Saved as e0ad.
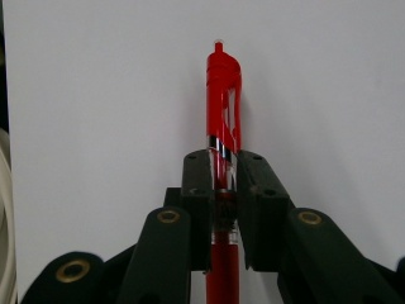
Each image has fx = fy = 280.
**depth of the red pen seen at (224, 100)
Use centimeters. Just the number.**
11.0

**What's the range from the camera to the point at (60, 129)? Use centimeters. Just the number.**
14.0

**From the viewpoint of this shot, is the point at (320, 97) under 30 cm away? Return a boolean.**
true

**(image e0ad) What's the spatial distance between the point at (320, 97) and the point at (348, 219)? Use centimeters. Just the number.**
6.5

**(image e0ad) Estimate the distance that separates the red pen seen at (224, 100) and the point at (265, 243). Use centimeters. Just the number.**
5.9

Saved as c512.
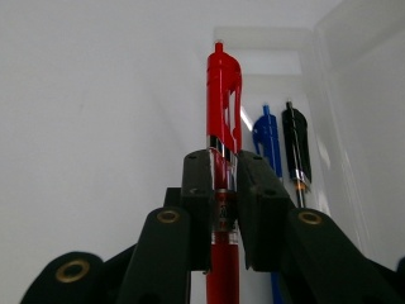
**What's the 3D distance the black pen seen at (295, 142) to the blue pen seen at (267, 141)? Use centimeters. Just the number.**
1.7

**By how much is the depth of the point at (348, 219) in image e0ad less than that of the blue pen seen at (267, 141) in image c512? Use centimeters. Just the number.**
4.9

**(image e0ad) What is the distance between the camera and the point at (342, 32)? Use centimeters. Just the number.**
16.7

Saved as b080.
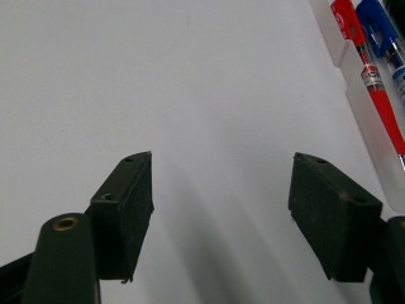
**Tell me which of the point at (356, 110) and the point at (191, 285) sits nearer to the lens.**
point at (191, 285)

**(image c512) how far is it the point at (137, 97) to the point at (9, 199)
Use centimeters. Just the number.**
10.3

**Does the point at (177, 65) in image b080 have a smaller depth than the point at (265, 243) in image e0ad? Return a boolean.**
false

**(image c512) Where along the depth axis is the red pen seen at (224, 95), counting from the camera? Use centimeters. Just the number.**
12.1

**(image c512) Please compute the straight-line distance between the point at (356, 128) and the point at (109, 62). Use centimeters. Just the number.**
18.3

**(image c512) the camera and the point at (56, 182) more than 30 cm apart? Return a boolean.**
false

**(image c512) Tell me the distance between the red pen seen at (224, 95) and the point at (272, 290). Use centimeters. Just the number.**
10.7

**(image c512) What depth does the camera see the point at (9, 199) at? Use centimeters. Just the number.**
16.1

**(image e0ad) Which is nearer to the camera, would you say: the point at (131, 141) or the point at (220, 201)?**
point at (220, 201)

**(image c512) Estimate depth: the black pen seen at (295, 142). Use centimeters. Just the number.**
17.5

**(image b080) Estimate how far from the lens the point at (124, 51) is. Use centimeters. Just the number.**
20.0

